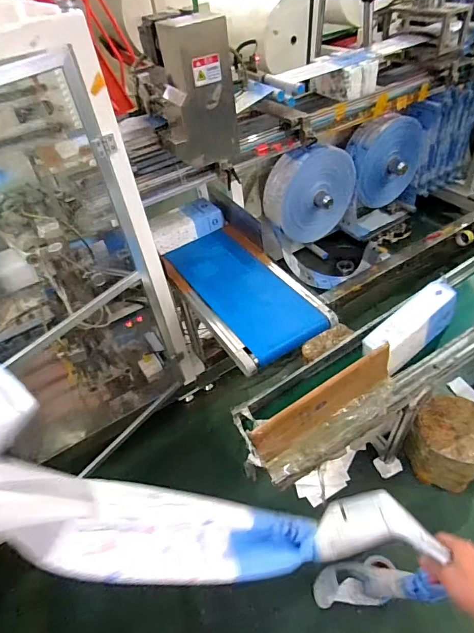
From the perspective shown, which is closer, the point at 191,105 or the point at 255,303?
the point at 191,105

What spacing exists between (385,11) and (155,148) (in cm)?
131.9

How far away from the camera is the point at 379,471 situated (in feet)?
5.373

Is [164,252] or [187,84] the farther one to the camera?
[164,252]

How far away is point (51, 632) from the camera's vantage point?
1.227 meters

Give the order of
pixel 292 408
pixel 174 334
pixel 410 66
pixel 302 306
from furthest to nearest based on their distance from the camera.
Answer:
pixel 410 66 → pixel 174 334 → pixel 302 306 → pixel 292 408

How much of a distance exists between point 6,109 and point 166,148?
0.583 metres

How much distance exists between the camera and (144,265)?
1337 mm

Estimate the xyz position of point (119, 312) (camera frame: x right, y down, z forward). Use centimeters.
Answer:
(-48.6, -1.4, 162.6)

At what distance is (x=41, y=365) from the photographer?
185.8 cm

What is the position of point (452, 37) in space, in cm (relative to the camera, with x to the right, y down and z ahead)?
(92.0, -118.7, 167.8)

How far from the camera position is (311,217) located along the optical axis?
214.5 cm

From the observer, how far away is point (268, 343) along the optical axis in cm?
126.7

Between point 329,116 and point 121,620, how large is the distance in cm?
205.2

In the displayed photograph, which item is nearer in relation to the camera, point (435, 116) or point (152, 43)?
point (152, 43)

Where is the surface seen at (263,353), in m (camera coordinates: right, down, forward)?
(0.082, 0.116, 1.233)

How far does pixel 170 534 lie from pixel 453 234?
2.630 m

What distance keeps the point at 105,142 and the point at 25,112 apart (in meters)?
0.653

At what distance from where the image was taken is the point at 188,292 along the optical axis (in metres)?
1.508

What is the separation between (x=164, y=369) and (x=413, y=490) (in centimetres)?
118.4

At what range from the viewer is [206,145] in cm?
128.2

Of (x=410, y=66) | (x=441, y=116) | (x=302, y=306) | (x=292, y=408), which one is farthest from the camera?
(x=441, y=116)

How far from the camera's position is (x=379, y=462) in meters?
1.652
